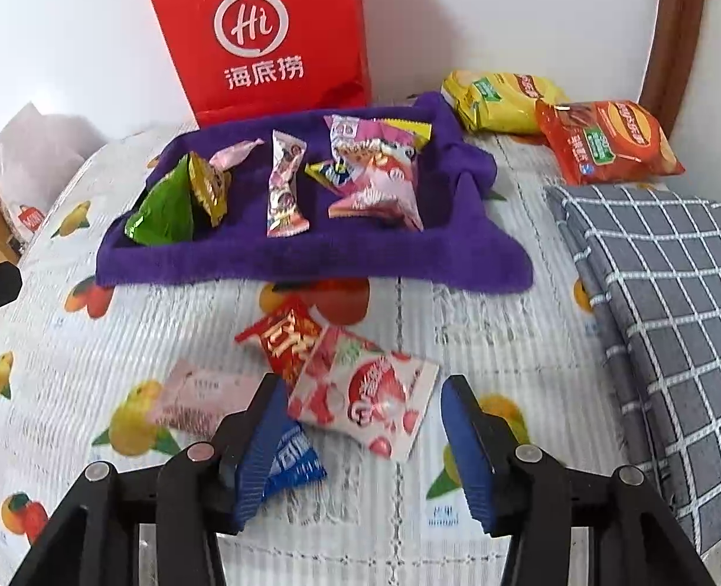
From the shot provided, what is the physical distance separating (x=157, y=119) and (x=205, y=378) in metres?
0.519

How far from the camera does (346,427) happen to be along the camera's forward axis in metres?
0.205

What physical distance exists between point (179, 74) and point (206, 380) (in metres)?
0.370

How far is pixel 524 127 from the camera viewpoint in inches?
14.68

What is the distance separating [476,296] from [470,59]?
38.4 centimetres

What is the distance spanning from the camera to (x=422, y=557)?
16.1 cm

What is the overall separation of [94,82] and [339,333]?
63.0 cm

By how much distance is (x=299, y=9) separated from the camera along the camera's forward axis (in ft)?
0.947

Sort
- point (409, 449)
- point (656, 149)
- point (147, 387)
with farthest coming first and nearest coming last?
point (656, 149)
point (147, 387)
point (409, 449)

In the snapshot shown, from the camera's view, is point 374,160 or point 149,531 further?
point 374,160

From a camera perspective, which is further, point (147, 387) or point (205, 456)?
point (147, 387)

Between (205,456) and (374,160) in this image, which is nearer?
(205,456)

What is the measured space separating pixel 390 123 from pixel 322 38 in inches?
5.06

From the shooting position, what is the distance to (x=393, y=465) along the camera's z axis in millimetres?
197

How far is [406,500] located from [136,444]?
0.624ft

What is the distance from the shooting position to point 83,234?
0.361 meters

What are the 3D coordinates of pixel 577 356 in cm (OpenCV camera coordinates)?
(15.3, 4.5, 22.2)

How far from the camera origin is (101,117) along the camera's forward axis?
484 millimetres

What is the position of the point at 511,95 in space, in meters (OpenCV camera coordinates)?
(0.180, -0.237, 0.363)

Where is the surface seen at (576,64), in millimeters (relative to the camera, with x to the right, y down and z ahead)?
(330, -349, 402)

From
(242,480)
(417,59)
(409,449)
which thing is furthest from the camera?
(417,59)

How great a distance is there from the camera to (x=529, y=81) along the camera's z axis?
377 mm

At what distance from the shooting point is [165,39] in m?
0.304
